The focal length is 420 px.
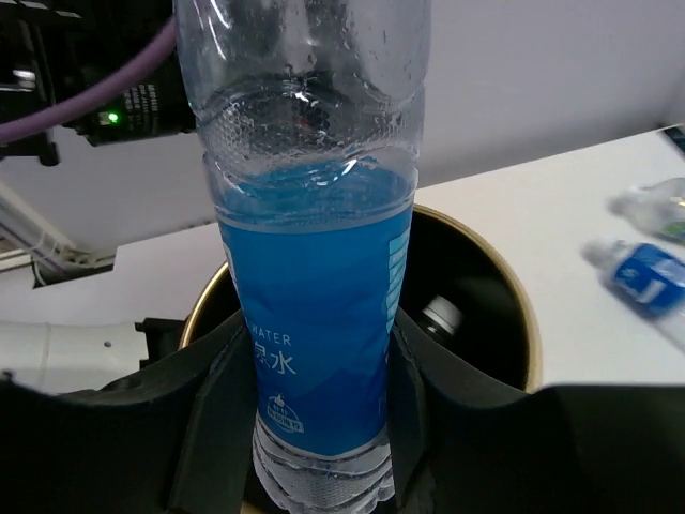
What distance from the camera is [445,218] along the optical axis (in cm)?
29.3

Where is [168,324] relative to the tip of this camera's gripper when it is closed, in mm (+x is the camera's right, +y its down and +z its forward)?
(-180, 49, 297)

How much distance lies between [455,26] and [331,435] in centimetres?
54.5

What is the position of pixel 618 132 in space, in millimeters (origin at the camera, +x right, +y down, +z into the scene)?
(470, -224, 707)

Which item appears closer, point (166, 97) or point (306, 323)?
point (306, 323)

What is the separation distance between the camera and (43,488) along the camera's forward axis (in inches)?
1.73

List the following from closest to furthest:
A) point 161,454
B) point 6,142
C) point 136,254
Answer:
point 161,454, point 6,142, point 136,254

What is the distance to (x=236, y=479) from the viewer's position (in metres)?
0.105

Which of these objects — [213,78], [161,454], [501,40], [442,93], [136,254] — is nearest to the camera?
[161,454]

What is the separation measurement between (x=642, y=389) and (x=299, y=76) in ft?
0.265

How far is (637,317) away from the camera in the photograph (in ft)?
1.653

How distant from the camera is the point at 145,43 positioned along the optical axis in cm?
20.0

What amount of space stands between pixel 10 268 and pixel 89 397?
2.866 feet

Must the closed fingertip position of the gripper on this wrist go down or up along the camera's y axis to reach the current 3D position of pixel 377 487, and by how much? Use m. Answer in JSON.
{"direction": "down", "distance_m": 0.059}

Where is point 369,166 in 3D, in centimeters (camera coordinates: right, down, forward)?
(0.6, -2.2, 9.6)

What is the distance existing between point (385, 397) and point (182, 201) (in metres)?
0.629

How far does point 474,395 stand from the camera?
0.068m

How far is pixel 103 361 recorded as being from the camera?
15.42 inches

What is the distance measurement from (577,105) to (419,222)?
0.514 metres

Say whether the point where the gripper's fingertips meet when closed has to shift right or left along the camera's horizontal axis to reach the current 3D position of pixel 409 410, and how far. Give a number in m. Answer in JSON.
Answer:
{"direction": "right", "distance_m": 0.020}

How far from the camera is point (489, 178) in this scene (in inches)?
26.31

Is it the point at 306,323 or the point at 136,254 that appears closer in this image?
the point at 306,323

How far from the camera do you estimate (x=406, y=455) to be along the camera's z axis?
9.2 centimetres

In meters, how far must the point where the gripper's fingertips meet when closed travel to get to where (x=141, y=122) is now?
0.160

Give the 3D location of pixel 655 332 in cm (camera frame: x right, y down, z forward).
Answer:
(37.0, 8.2, 49.0)

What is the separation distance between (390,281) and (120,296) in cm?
66.1

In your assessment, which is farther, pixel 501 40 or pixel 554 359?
pixel 501 40
